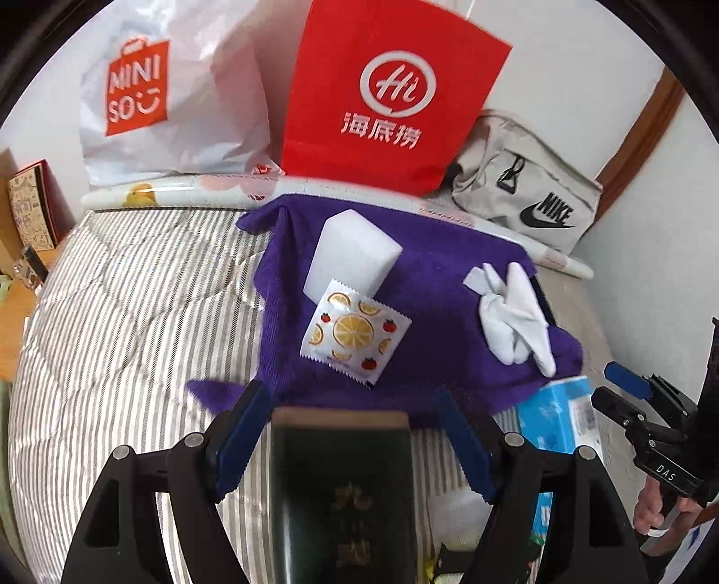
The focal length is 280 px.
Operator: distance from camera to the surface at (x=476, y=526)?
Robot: 17.2 centimeters.
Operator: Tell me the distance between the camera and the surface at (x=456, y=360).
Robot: 24.8 centimeters.
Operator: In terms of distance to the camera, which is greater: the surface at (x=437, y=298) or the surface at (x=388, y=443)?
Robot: The surface at (x=437, y=298).
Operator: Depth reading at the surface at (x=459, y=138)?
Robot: 28.9 centimeters.
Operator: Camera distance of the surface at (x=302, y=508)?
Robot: 10.9 centimeters.
